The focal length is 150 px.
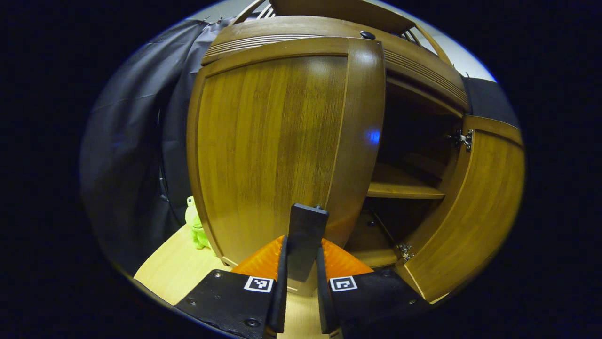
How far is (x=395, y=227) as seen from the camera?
1.252 ft

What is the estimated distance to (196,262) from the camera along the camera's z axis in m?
0.309

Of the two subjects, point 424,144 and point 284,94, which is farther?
point 424,144

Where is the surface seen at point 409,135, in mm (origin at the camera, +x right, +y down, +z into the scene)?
(358, -132, 394)

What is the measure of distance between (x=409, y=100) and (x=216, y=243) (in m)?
0.541

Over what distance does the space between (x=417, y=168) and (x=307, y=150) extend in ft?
1.264

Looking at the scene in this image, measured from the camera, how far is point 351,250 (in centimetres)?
36.4

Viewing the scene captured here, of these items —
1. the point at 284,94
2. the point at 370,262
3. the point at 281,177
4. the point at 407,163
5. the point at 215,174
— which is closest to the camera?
the point at 284,94

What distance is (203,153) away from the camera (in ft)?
0.599

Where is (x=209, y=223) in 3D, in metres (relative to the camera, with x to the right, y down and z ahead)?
(-0.180, 0.116, 0.239)

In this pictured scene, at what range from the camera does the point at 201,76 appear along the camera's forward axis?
144 millimetres

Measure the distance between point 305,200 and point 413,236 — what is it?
376mm

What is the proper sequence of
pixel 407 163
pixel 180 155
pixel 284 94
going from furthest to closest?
pixel 180 155 → pixel 407 163 → pixel 284 94

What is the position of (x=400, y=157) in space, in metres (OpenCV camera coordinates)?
(0.337, -0.054, 0.432)

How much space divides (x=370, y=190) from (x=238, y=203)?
190 mm

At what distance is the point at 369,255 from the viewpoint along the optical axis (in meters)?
0.337

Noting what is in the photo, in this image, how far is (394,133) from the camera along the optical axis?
1.426 feet

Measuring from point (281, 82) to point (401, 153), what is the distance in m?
0.476

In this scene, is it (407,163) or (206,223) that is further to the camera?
(407,163)

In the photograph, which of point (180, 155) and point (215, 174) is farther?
point (180, 155)

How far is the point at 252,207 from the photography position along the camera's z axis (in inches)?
6.81

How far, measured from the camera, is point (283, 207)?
0.155m

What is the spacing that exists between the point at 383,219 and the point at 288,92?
536mm
